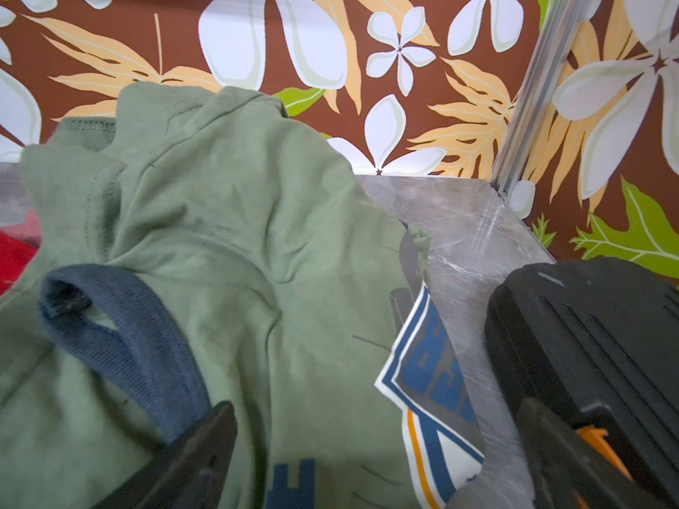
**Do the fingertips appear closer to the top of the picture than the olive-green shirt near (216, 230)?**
no

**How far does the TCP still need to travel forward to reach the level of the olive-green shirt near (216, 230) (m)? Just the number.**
0.068

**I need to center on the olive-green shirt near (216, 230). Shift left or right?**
left

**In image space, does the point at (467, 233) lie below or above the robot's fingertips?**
above

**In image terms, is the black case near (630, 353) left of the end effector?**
no

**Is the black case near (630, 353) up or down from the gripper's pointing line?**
down

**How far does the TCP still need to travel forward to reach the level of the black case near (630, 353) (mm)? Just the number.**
59

